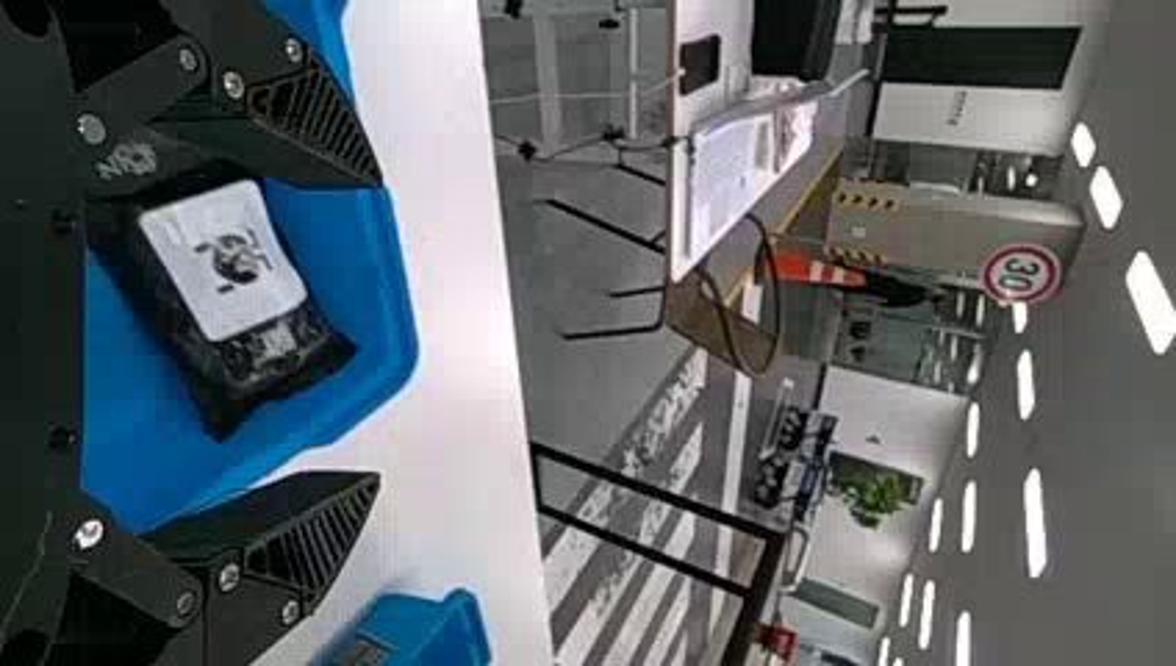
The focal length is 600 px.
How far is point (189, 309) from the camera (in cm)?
28.2
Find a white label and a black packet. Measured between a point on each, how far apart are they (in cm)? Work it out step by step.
White label: at (209, 231), depth ≈ 28.1 cm
Black packet: at (248, 367), depth ≈ 29.7 cm
Difference across the image ≈ 6.6 cm
Depth difference = 29.7 - 28.1 = 1.6 cm
Distance = √(difference across the image² + depth difference²) = √(6.6² + 1.6²) = 6.8 cm
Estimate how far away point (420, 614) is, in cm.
46.3
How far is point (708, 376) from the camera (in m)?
4.34
